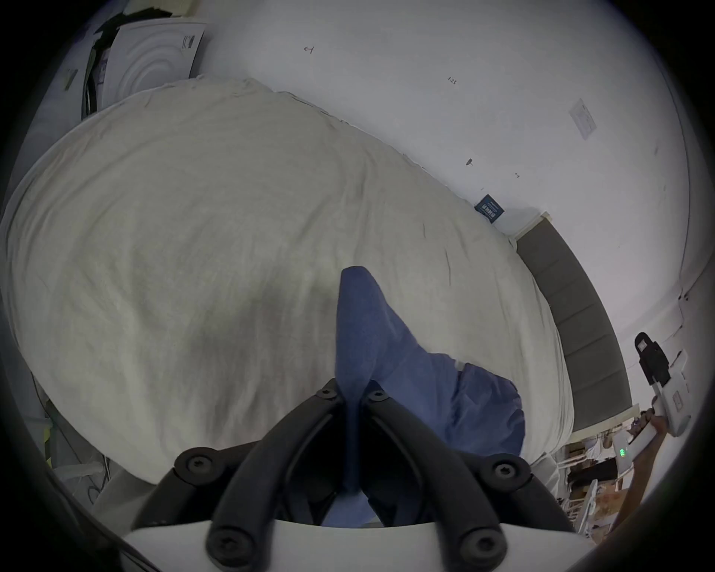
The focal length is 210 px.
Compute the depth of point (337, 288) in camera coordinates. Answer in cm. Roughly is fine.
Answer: Roughly 25 cm
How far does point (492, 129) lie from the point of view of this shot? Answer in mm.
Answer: Roughly 714 mm
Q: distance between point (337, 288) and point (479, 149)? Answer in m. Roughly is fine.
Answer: Roughly 1.11 m
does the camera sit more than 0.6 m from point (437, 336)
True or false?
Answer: False
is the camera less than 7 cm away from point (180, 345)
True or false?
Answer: False
